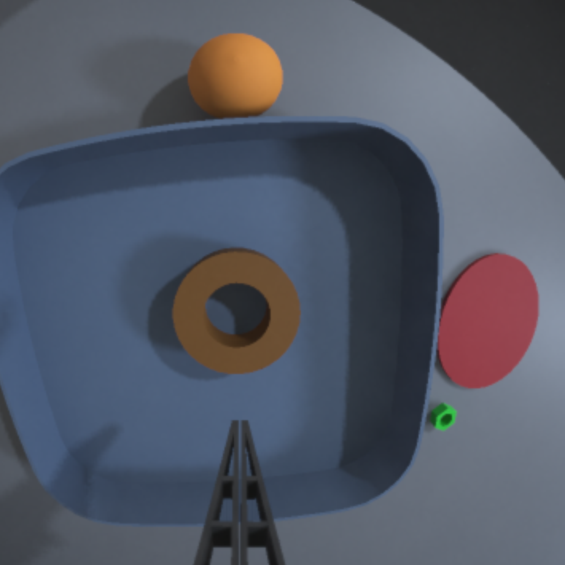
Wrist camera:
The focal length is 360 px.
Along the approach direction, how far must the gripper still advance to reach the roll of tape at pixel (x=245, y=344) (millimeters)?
I'd say 61 mm.
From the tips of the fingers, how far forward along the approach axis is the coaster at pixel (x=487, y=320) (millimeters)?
Something like 84 mm.
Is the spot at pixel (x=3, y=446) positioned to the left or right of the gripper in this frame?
Easy: left.
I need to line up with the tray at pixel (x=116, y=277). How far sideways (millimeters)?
Something like 65 mm to the left.
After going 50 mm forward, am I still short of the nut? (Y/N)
Y
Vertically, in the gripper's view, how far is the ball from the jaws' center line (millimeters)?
It's 114 mm up.
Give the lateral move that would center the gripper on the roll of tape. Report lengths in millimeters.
Best guess: 3 mm to the right.
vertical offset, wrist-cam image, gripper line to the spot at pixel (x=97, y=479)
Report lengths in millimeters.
Looks like 112 mm down.
